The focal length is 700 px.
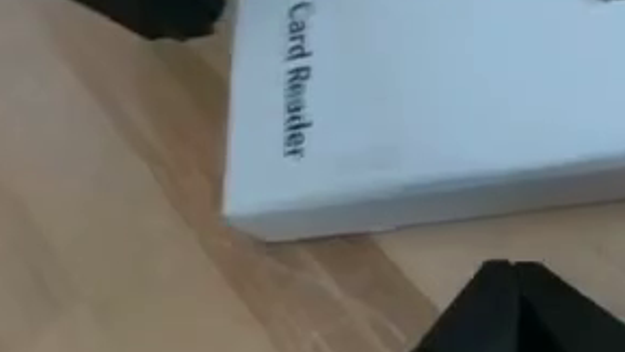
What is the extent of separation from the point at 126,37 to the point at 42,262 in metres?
0.052

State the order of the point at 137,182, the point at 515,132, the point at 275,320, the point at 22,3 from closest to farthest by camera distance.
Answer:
the point at 515,132 < the point at 275,320 < the point at 137,182 < the point at 22,3

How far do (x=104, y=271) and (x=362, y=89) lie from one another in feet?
0.207

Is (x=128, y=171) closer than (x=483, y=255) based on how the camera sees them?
No

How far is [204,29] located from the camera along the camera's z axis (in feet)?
0.474

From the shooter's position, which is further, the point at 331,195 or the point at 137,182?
the point at 137,182

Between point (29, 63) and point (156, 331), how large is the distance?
0.245ft

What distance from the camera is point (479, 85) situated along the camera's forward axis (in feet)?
0.358

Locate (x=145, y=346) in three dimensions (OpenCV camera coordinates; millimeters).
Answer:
(-29, 31, 135)

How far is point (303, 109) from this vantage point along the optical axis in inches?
4.79

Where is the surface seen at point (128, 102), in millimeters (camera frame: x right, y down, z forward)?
(-38, -16, 158)

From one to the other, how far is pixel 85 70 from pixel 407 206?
0.088 meters

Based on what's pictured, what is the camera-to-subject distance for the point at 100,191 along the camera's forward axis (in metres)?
0.152

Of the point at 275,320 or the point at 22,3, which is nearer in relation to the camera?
the point at 275,320

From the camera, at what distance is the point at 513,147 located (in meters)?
0.103

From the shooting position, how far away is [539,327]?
0.080m

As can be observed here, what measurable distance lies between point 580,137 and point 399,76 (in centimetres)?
3.2

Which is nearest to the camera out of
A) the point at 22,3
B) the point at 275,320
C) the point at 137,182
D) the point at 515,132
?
the point at 515,132

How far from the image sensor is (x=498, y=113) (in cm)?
10.6

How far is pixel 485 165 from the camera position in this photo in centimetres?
10.4

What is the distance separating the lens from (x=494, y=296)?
88 mm

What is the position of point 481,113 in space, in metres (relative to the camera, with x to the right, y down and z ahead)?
(0.026, -0.010, 0.107)

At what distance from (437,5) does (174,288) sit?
71 mm
